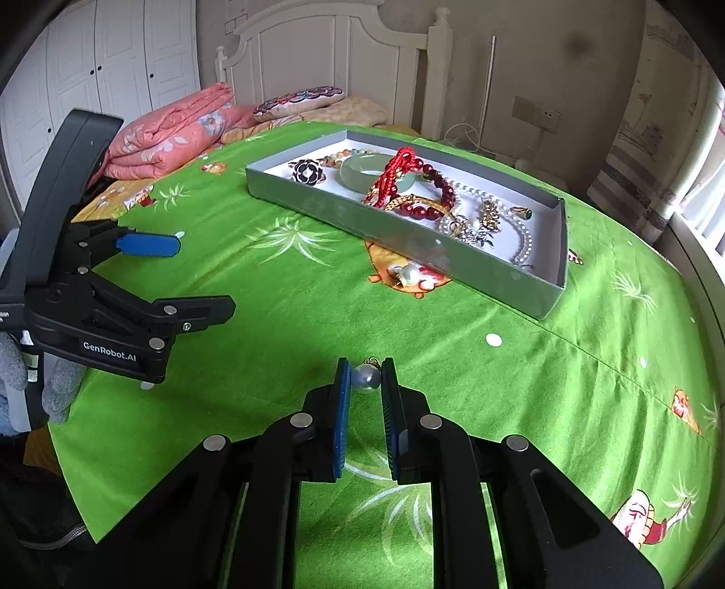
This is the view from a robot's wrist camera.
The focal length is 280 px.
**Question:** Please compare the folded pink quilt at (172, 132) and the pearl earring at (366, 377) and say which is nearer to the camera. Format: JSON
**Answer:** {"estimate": "pearl earring"}

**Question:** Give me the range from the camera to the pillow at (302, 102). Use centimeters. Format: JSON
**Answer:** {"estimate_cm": 80.9}

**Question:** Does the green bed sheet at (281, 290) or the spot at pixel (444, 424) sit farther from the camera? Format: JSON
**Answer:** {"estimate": "green bed sheet at (281, 290)"}

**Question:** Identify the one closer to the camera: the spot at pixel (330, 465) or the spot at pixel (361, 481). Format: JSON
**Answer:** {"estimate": "spot at pixel (330, 465)"}

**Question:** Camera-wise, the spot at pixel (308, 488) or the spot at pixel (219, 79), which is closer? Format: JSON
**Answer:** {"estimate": "spot at pixel (308, 488)"}

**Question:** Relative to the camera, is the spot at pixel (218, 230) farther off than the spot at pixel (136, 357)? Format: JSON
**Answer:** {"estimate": true}

